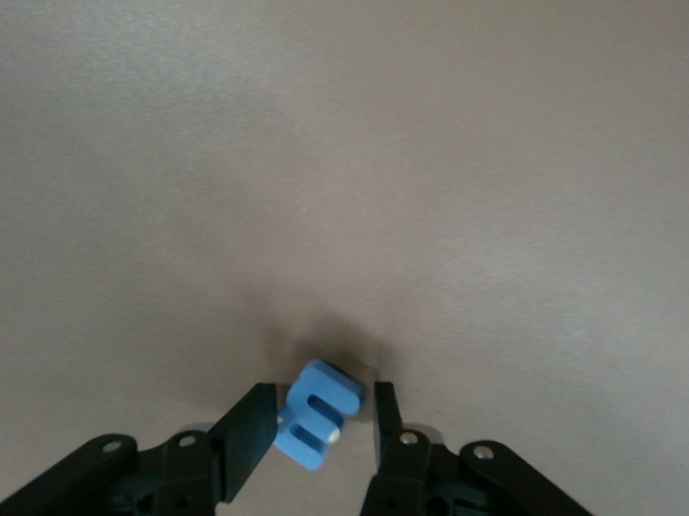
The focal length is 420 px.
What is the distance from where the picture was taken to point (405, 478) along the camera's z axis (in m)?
0.092

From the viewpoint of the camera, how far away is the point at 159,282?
0.153 meters

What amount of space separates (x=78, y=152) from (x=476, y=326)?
158 mm

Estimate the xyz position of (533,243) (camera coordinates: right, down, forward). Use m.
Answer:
(0.069, -0.007, 0.154)

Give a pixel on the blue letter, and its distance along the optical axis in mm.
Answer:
(317, 414), 147 mm

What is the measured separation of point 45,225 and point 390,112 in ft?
0.429

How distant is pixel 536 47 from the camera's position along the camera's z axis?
14.5 centimetres

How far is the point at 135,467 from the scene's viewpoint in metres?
0.104

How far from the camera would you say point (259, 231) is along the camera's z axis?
0.152m

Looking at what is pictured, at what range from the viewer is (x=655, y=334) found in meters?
0.159

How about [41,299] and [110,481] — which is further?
[41,299]

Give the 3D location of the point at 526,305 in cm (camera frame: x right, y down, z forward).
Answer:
(6.8, 1.6, 15.7)

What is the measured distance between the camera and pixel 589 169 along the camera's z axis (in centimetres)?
15.1

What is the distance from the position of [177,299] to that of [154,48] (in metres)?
0.089

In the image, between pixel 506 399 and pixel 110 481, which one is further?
pixel 506 399

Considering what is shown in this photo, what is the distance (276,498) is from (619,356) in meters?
0.146

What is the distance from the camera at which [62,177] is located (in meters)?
0.148
